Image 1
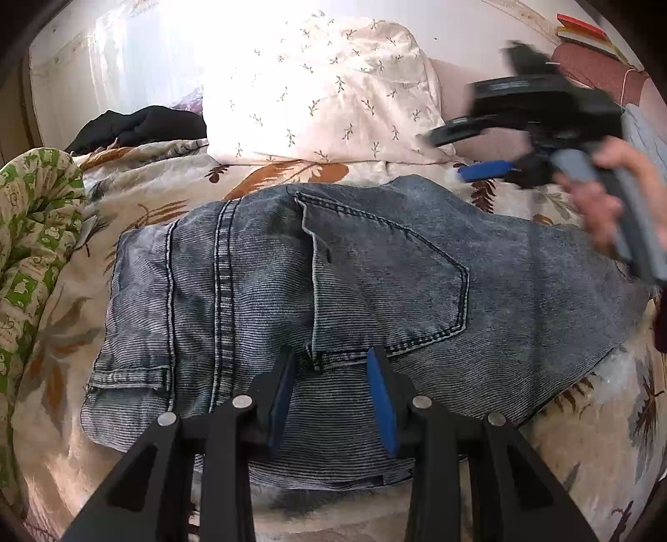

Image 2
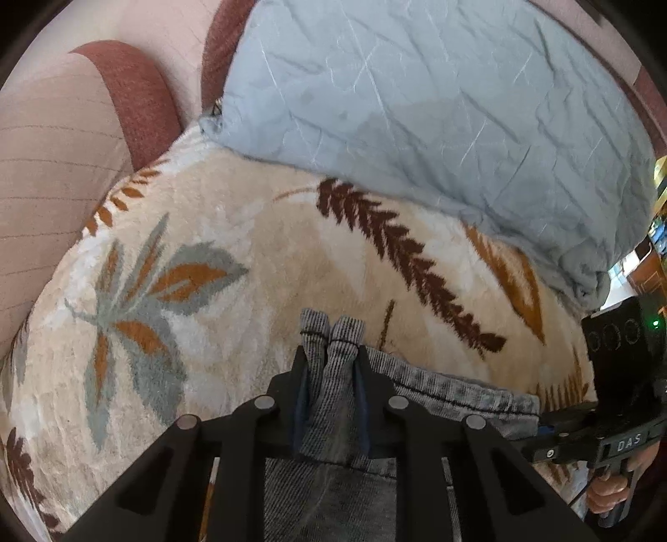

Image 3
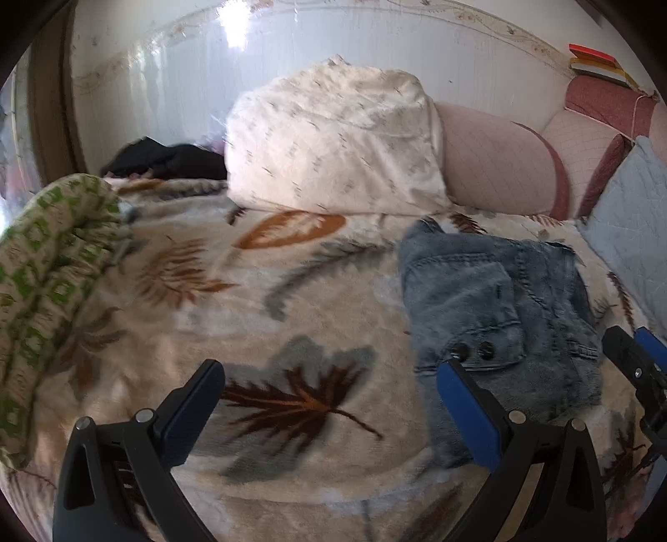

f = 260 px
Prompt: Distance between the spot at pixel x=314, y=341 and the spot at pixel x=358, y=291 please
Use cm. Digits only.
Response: 7.8

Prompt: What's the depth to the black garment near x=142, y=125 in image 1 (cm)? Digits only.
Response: 29.0

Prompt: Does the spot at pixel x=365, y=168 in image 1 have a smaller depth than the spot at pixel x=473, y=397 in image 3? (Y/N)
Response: N

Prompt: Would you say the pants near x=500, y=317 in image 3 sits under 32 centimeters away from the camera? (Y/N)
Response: Y

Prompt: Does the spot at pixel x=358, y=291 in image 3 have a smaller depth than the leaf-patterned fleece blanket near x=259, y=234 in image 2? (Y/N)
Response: N

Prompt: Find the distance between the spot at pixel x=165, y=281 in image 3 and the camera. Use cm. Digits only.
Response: 27.2

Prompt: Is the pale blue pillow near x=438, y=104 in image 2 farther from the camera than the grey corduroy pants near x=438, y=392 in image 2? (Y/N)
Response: Y

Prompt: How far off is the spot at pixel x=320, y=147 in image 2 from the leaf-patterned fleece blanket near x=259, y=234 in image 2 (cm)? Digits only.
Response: 12.2

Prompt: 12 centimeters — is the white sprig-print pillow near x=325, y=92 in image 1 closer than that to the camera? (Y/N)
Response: N

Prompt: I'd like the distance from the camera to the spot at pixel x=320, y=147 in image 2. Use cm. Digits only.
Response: 22.5

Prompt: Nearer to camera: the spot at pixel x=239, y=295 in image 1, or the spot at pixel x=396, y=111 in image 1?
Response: spot at pixel x=239, y=295 in image 1

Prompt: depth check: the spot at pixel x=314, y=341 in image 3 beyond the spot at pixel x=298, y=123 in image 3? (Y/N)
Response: N

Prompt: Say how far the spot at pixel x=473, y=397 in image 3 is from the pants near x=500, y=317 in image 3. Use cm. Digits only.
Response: 12.2

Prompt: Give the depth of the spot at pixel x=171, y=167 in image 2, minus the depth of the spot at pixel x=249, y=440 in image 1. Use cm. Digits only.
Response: 12.7

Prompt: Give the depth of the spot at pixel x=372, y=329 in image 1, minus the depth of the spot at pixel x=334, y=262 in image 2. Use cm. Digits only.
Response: -4.2

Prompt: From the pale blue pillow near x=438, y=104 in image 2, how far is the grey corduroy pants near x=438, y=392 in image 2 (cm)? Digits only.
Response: 23.1

